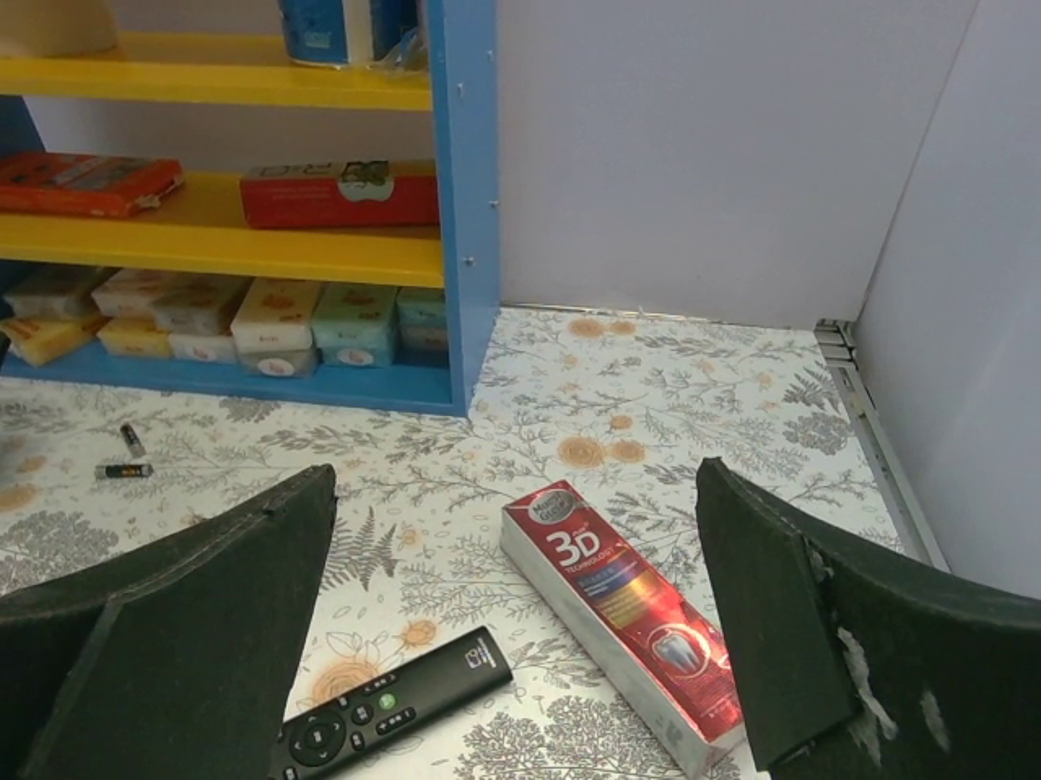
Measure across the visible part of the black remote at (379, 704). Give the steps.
True size ≈ 3.4 cm
Edges: (369, 683), (396, 738)
Size in the image = √((396 − 369)² + (738 − 683)²) = 61 px
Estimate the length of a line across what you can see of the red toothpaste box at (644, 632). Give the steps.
True size ≈ 19.7 cm
Edges: (532, 494), (736, 745)
Size in the image = √((736 − 532)² + (745 − 494)²) = 323 px
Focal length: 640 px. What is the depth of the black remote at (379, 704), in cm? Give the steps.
Depth = focal length × true size ÷ size in the image = 640 × 3.4 ÷ 61 = 35.7 cm
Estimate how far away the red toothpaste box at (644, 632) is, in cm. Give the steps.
Depth = focal length × true size ÷ size in the image = 640 × 19.7 ÷ 323 = 39.0 cm
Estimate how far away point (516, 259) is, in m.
0.735
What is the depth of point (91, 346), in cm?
64.5
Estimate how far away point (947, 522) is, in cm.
50.1
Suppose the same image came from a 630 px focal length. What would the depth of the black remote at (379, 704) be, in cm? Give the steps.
Depth = focal length × true size ÷ size in the image = 630 × 3.4 ÷ 61 = 35.1 cm
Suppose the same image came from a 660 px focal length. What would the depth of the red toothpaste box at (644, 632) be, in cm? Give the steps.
Depth = focal length × true size ÷ size in the image = 660 × 19.7 ÷ 323 = 40.3 cm
